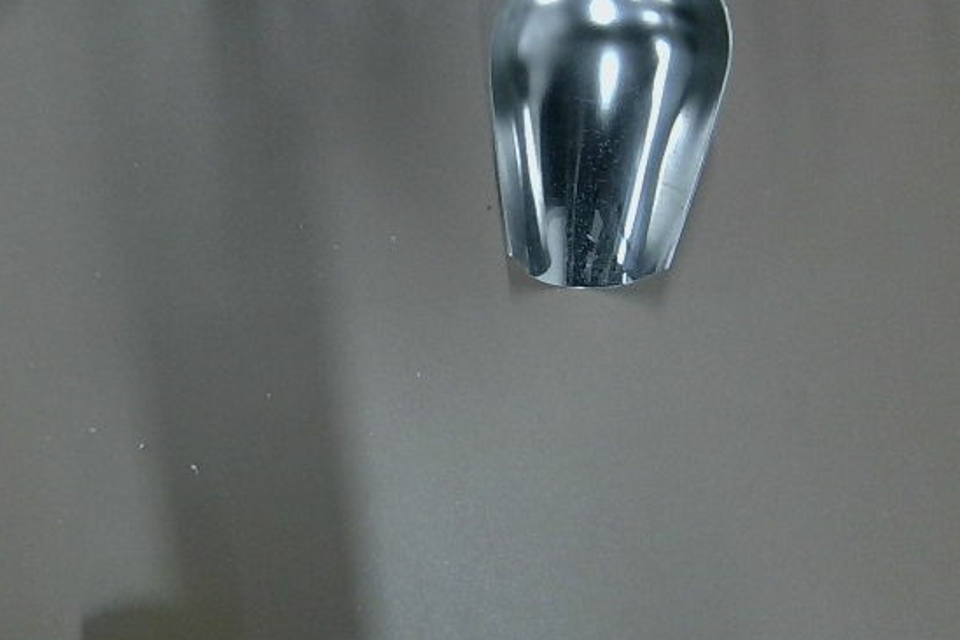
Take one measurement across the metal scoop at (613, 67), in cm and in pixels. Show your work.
Real size: about 9.3 cm
Edges: (492, 67), (726, 67)
Size in the image = 726 - 492 = 234 px
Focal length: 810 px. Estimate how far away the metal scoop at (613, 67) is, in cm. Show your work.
Depth = focal length * real size / size in the image = 810 * 9.3 / 234 = 32.2 cm
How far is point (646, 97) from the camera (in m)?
0.329
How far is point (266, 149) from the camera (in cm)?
37.3
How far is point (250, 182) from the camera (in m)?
0.373
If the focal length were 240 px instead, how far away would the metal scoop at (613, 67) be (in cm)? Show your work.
Depth = focal length * real size / size in the image = 240 * 9.3 / 234 = 9.5 cm
